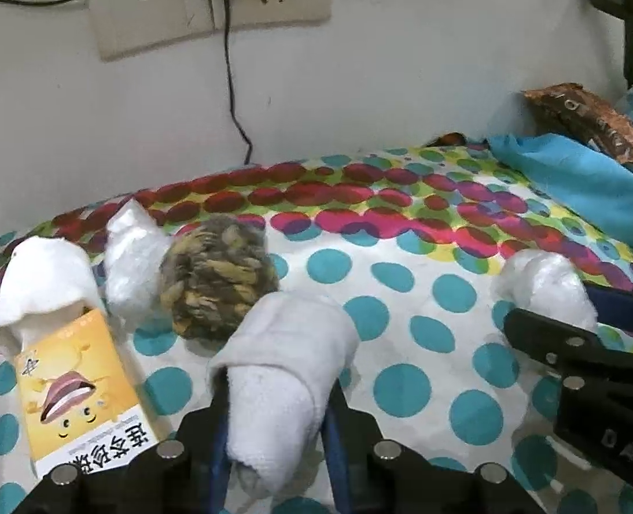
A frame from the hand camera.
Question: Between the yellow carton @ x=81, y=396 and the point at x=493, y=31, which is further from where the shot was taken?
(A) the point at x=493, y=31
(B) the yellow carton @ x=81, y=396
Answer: A

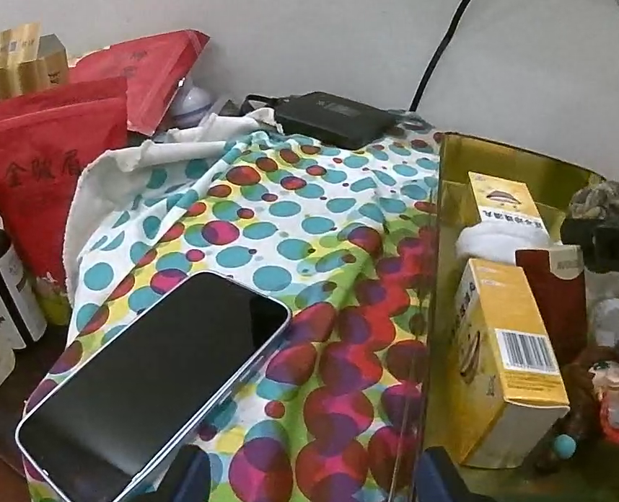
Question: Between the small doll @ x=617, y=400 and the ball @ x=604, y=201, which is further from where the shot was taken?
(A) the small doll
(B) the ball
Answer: B

